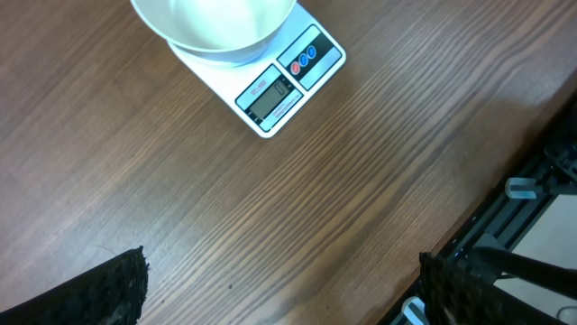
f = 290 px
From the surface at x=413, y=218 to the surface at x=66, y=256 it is 17 inches.
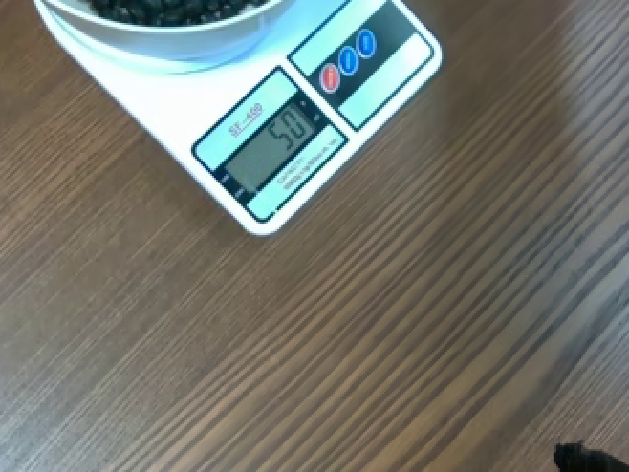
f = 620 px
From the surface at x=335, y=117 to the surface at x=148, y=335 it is 6 inches.
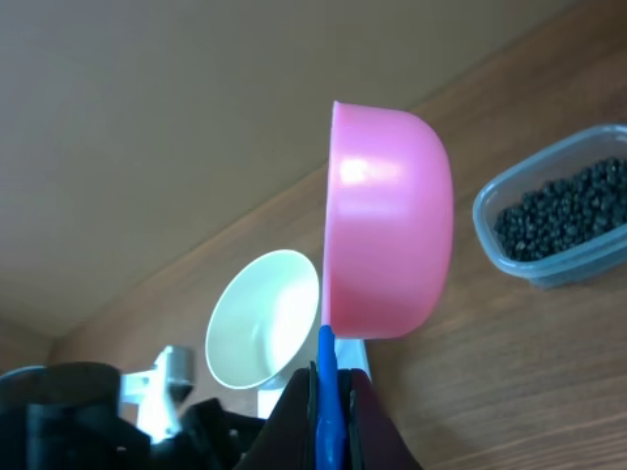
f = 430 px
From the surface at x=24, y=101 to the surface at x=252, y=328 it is 18 inches.
